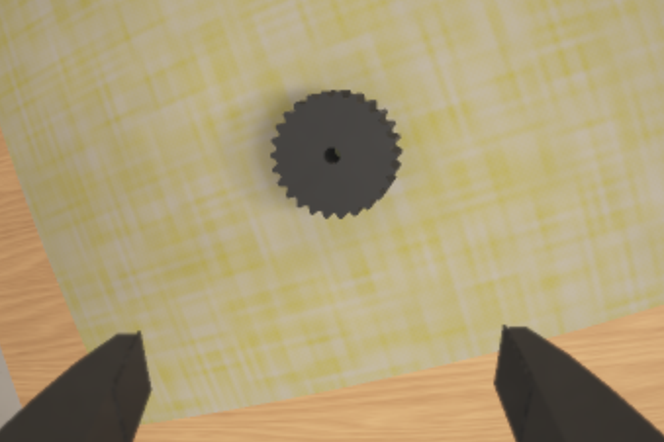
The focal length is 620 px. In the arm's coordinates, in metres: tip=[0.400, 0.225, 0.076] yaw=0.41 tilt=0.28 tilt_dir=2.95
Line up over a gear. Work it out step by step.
Gear: at (318, 163)
Going straight down, the gripper lands at: (407, 198)
Offset right in the picture ≈ -0.035 m
Offset up in the picture ≈ 0.018 m
Picture right, in the arm's axes = (cos(yaw), sin(yaw)) = (cos(0.41), sin(0.41)) = (0.917, 0.399)
Picture up, in the arm's axes = (-sin(yaw), cos(yaw)) = (-0.399, 0.917)
Move = offset right × picture right + offset up × picture up = -0.035 × (0.917, 0.399) + 0.018 × (-0.399, 0.917) = (-0.039, 0.003) m
Goal = tip + move = (0.400, 0.225) + (-0.039, 0.003) = (0.361, 0.228) m
Length of the move = √((-0.039)² + 0.003²) = 0.039 m
Lined up to begin with (within 0.02 m)? 0.039 ≥ 0.02, so no
